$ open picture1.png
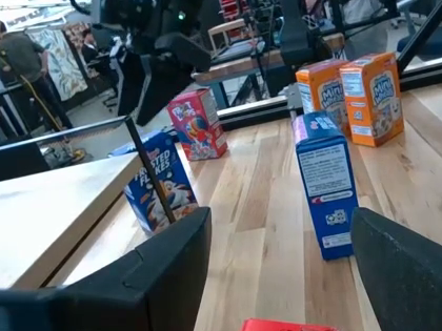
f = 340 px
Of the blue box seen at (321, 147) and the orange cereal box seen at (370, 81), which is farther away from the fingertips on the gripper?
The orange cereal box.
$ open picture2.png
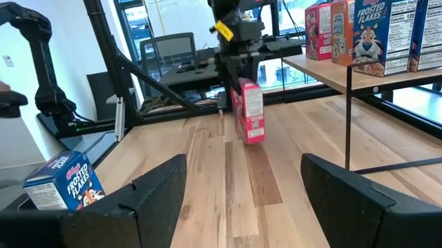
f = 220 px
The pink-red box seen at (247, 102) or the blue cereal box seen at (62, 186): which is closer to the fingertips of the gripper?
The blue cereal box.
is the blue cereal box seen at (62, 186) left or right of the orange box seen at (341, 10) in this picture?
Left.
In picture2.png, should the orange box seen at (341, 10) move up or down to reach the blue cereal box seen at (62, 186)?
Down.
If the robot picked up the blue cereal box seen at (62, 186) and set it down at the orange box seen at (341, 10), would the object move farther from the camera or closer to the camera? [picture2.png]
Farther.
